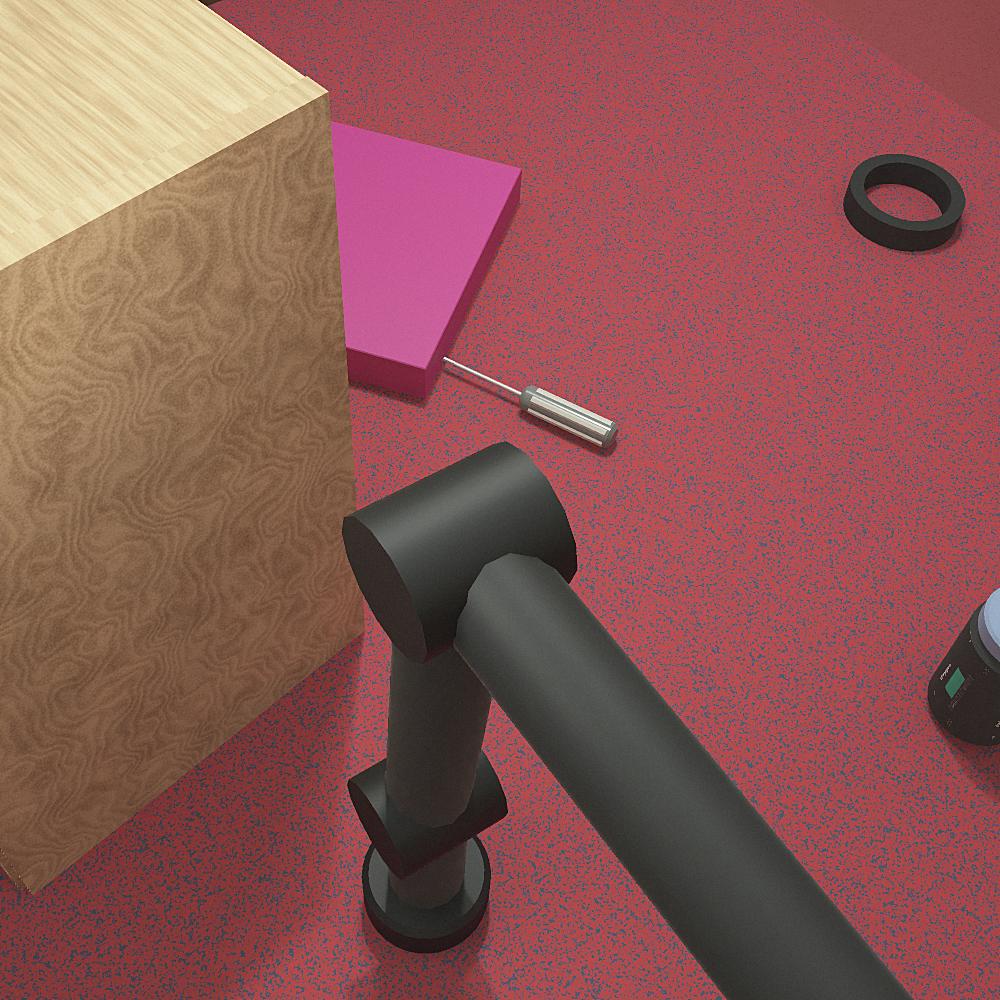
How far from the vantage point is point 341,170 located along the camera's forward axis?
1104mm

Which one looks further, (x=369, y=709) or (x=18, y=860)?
(x=369, y=709)

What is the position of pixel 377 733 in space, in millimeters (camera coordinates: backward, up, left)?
(-840, -149, 78)

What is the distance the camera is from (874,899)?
791 mm

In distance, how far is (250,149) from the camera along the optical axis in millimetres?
522

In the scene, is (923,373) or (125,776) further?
(923,373)

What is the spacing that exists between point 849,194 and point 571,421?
1.196ft

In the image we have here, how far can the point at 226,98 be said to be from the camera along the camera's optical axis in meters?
0.53

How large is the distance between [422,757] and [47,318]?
0.24 m

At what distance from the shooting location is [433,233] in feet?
3.49

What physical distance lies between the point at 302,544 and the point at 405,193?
444 millimetres

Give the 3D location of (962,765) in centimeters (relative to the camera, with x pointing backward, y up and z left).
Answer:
(-84.7, -17.1, -29.8)

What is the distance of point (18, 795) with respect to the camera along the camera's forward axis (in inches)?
27.15

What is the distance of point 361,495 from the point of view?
3.116 ft

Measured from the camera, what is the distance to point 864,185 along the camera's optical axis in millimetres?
1165

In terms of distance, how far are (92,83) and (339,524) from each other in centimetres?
30.6
